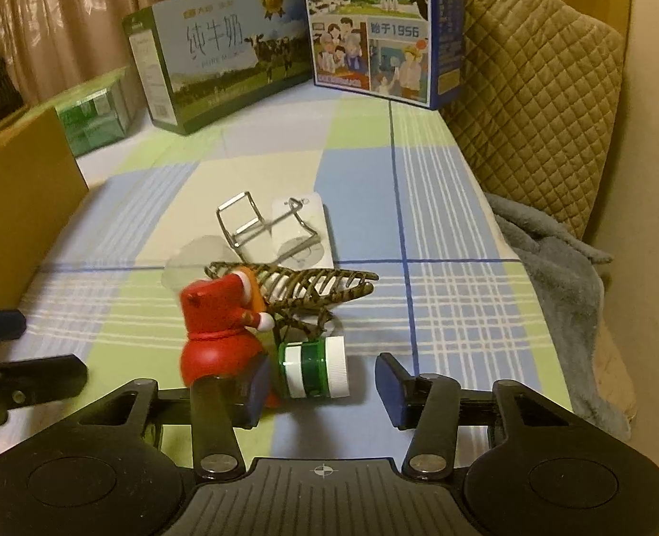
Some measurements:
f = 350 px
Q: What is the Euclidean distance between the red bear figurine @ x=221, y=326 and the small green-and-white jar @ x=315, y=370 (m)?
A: 0.049m
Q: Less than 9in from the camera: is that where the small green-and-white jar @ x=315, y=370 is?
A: Yes
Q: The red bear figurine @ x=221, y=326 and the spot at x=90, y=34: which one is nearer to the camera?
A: The red bear figurine @ x=221, y=326
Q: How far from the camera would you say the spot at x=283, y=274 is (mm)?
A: 190mm
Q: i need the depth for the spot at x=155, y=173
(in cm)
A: 38.8cm
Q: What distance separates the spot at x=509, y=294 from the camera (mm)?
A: 220mm
